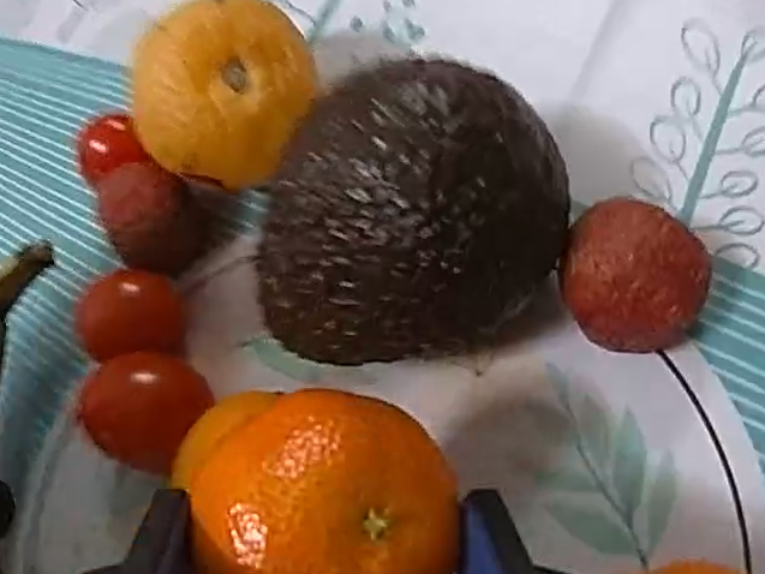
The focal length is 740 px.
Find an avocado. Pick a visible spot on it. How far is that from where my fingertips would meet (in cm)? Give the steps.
Where the fingertips would meet: pixel (332, 518), depth ≈ 12.9 cm
Avocado: pixel (419, 197), depth ≈ 13.1 cm
Ahead = object depth - fingertip depth = 13.1 - 12.9 = 0.2 cm
Right of the fingertips ≈ 1.6 cm
Down from the fingertips ≈ -5.8 cm
Straight-line distance = sqrt(ahead^2 + right^2 + down^2) = sqrt(0.2^2 + 1.6^2 + (-5.8)^2) = 6.0 cm
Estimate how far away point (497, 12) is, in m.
0.196
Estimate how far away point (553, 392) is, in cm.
15.6
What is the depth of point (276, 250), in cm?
14.5
